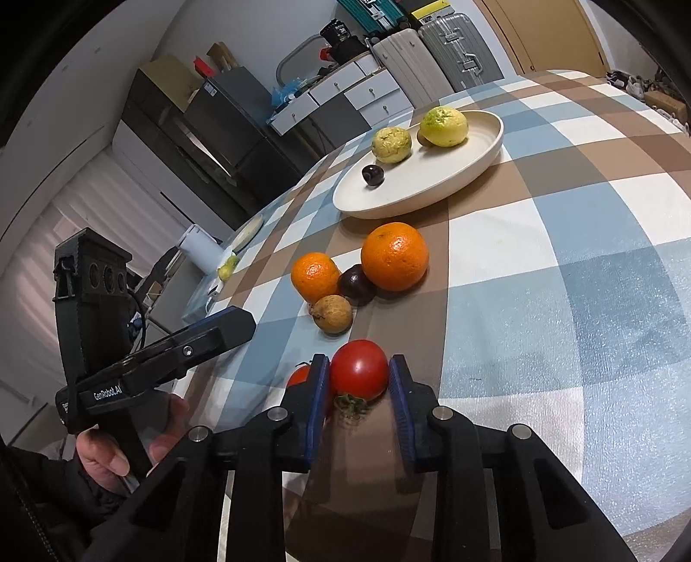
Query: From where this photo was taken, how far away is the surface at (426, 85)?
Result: 1.576 meters.
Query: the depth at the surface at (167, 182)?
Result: 2.504 meters.
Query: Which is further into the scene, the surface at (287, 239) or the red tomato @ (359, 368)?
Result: The surface at (287, 239).
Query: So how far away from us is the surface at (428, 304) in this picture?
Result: 0.156 meters.
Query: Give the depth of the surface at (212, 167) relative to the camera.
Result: 2.291 meters.
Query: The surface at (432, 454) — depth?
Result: 0.065 meters.
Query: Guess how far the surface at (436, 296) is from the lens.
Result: 0.156 meters.
